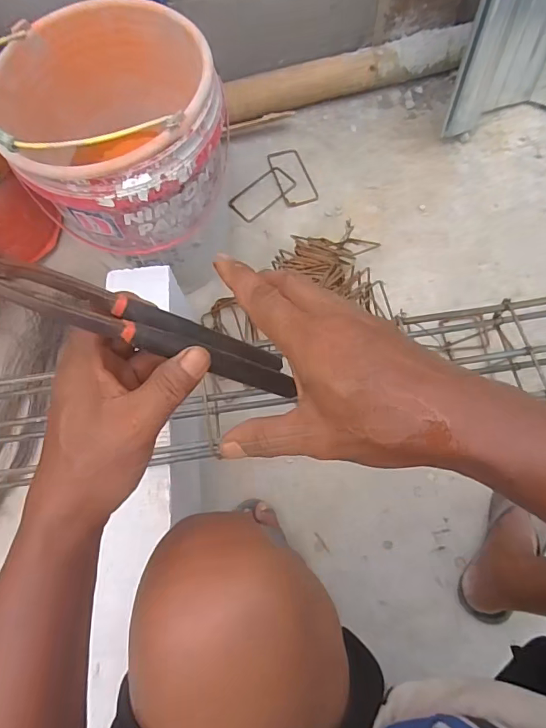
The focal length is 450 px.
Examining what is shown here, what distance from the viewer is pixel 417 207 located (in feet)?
3.370

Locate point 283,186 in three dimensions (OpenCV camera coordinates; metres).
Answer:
(0.024, -0.418, 1.068)

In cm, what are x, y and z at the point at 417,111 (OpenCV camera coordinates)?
(36.2, -63.1, 113.2)

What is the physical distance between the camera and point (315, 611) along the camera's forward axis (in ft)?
1.036

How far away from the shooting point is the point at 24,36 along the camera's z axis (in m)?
0.624

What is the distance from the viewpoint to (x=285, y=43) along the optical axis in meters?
1.048

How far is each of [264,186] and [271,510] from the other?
72.7 centimetres

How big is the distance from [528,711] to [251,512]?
0.487 metres

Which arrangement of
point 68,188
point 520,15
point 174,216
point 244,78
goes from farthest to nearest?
point 244,78 > point 520,15 > point 174,216 > point 68,188

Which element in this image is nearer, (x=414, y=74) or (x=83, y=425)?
(x=83, y=425)

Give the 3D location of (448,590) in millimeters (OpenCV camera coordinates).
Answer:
(293, 376, 752)

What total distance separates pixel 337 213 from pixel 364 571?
75.3cm

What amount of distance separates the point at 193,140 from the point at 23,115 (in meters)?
0.271

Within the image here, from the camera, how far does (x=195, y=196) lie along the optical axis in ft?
2.396

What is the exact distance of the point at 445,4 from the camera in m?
1.076

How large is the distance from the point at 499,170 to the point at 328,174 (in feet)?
1.319

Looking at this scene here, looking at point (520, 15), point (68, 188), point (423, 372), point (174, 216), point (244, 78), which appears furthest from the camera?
point (244, 78)

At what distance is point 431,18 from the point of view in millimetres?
1093

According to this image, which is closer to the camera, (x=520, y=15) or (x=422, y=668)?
(x=422, y=668)

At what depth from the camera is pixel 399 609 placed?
0.751 metres

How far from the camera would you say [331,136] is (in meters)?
1.117

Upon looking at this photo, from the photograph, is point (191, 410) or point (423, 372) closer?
point (423, 372)

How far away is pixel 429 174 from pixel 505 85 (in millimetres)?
295
